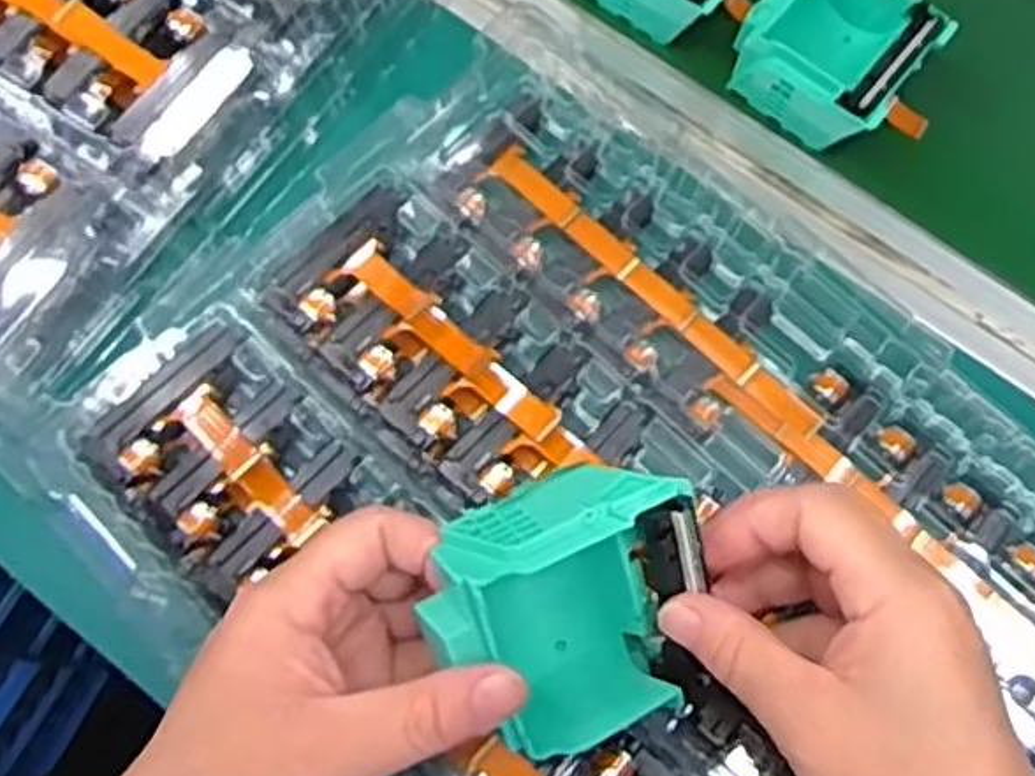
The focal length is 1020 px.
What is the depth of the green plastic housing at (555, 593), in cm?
31.1
